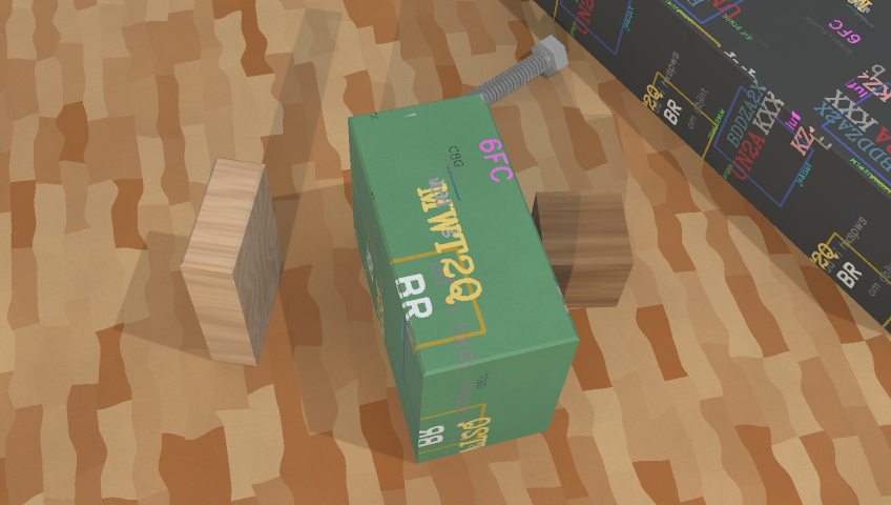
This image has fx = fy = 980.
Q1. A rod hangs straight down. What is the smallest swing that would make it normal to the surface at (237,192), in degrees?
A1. Approximately 0°.

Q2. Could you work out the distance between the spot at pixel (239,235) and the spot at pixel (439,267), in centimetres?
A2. Approximately 5.3 centimetres.

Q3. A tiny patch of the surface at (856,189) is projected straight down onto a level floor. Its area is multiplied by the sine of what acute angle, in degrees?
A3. Approximately 0°.

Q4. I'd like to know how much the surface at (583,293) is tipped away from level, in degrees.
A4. Approximately 90°.

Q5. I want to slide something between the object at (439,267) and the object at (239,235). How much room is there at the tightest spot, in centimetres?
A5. Approximately 2.5 centimetres.

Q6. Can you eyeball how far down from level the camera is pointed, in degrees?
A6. Approximately 58°.

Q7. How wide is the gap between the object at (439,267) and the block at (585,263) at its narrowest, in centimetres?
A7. Approximately 0.9 centimetres.

